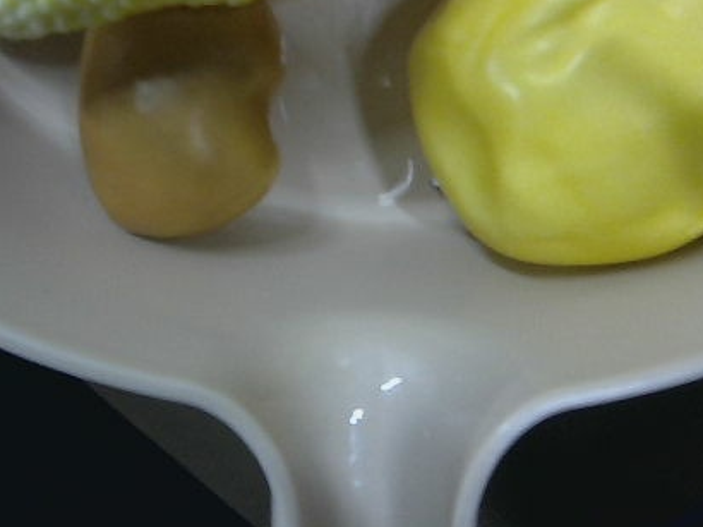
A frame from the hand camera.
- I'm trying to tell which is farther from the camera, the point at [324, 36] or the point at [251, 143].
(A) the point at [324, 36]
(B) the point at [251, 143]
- A
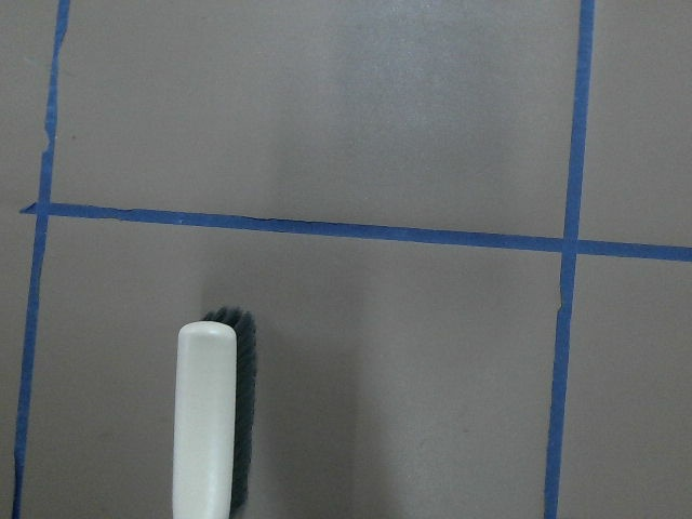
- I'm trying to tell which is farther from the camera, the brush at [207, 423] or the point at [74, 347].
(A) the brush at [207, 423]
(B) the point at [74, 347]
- B
